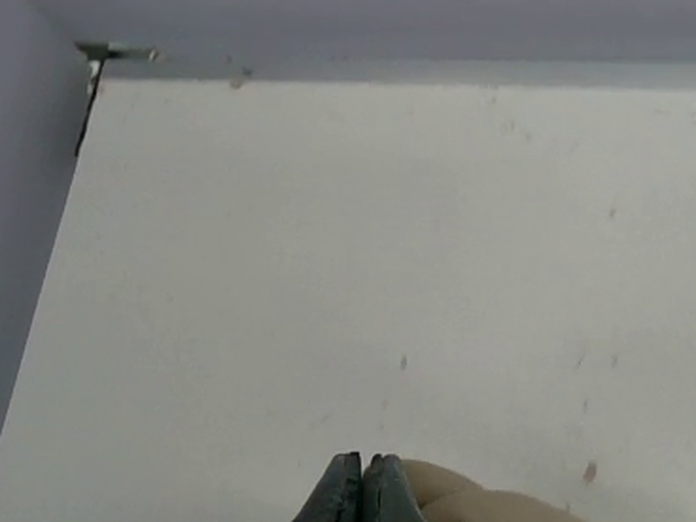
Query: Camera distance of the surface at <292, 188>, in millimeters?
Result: 418mm.
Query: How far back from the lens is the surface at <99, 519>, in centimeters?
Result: Roughly 37.0cm.
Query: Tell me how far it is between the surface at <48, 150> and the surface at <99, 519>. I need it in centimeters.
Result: ~23.8cm
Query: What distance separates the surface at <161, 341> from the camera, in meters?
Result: About 0.401m.
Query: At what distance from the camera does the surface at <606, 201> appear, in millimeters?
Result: 366mm.
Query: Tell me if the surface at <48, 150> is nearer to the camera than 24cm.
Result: No
